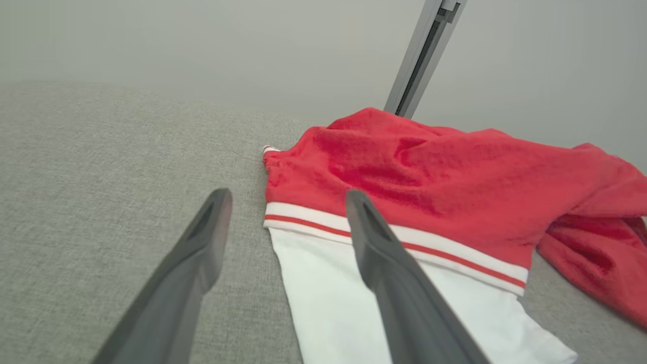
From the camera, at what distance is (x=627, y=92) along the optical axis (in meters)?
0.663

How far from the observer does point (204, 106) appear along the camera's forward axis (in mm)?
312

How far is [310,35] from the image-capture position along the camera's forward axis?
0.562m

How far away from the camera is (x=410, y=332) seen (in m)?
0.064

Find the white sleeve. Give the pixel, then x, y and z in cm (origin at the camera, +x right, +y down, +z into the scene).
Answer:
[349, 311], at (1.3, 6.7, 15.9)

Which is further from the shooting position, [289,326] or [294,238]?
[294,238]

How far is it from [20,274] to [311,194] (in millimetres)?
163

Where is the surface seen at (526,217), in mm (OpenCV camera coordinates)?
(129, 22, 202)

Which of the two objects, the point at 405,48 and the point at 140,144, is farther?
the point at 405,48

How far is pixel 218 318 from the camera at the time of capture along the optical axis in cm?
14.2

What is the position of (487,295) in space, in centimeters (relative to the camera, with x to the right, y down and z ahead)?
(9.6, 6.7, 18.6)

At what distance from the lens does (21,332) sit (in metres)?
0.116

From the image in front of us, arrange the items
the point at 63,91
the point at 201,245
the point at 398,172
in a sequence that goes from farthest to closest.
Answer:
the point at 63,91, the point at 398,172, the point at 201,245

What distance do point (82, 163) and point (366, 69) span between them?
52.3cm

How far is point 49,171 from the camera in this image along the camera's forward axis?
189 mm

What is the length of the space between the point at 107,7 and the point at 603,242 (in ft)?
2.453

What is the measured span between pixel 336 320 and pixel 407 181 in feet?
0.341

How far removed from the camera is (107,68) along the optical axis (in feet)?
1.866
